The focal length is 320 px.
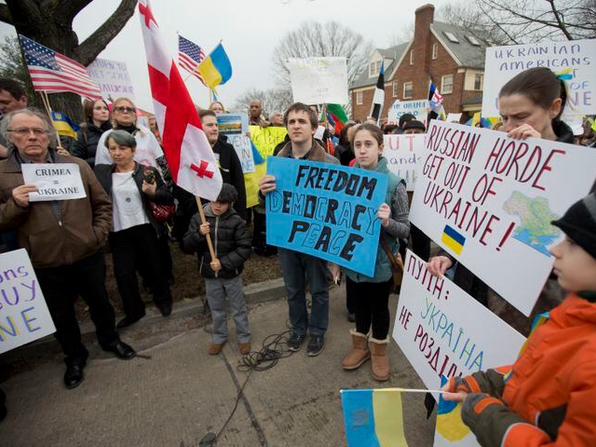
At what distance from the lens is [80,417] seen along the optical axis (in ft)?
8.36

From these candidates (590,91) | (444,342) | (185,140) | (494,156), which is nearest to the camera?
(494,156)

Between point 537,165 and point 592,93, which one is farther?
point 592,93

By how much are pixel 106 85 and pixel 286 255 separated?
20.6ft

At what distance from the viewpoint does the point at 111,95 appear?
22.8 ft

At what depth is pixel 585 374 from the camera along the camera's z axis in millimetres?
745

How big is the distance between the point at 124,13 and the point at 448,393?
319 inches

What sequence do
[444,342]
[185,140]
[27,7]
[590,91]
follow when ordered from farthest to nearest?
[27,7] → [590,91] → [185,140] → [444,342]

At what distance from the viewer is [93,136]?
433cm

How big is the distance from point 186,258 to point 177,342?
1812mm

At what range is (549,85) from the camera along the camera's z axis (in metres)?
1.44

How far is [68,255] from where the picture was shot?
2747 mm

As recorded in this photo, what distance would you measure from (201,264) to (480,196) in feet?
8.25

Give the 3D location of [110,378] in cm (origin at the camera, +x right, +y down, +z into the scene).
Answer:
(-169, 141, 295)

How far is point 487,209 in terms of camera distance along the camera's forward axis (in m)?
1.54

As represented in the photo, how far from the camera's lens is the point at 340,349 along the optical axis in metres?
3.15

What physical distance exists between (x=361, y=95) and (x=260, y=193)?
40.9m

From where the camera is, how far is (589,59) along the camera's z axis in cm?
325

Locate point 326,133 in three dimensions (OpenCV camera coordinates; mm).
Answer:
(525, -1634, 5748)

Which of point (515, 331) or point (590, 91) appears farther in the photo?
point (590, 91)

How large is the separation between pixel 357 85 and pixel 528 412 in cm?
4443

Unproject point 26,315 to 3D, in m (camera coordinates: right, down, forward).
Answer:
(-1.95, 0.66, 2.37)

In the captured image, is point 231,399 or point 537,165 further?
point 231,399
